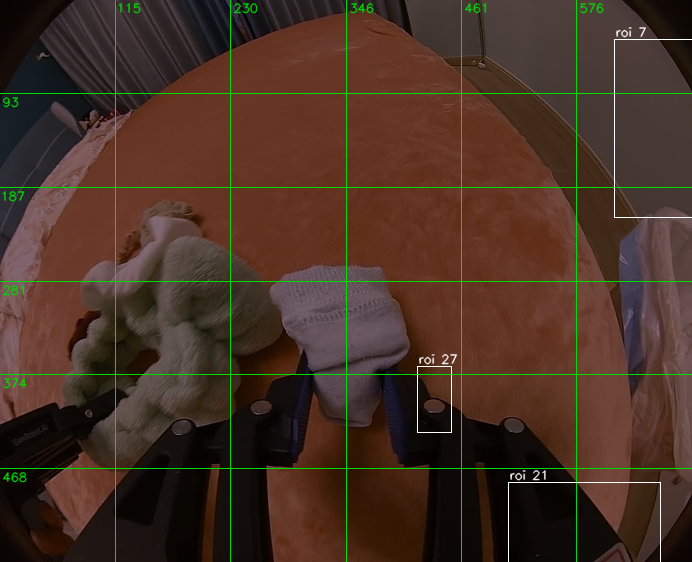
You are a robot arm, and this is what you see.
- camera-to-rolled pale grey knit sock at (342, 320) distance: 10 centimeters.
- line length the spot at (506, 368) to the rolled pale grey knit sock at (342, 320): 9 centimeters.
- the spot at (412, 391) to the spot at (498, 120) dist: 27 centimeters.
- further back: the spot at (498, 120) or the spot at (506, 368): The spot at (498, 120).
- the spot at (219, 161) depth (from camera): 26 centimeters.
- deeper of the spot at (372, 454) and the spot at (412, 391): The spot at (372, 454).
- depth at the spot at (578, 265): 13 centimeters.
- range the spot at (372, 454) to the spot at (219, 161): 32 centimeters.
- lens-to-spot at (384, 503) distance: 10 centimeters.
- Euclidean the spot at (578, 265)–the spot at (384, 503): 19 centimeters.
